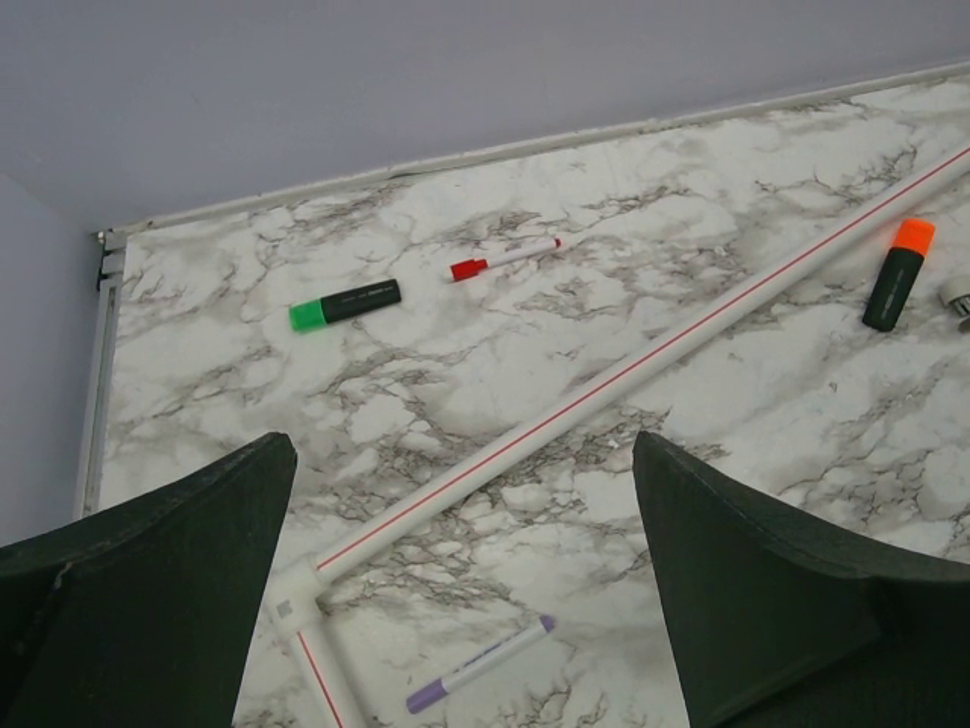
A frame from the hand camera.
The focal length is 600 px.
(1) State whether the green highlighter appears left or right of the gripper.
Solution: left
(2) In which direction and by how much should the end effector translate sideways to align with the purple marker at column 517, row 643? [cm]
Solution: 2.7 right
(3) Compute the distance from the fingertips to the red marker at column 466, row 269. [cm] Leave out the unit.
Solution: 41.7
